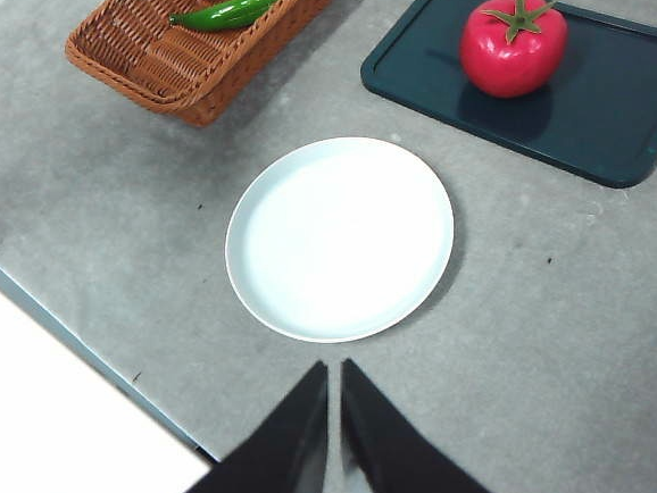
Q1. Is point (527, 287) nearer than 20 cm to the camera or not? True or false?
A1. false

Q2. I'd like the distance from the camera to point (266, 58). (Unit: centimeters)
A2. 53.0 cm

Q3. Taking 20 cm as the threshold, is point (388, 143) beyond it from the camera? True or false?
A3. true

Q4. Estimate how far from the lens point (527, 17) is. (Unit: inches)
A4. 15.5 in

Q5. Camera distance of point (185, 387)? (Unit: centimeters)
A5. 39.5 cm

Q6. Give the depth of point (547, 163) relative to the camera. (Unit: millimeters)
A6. 418 mm

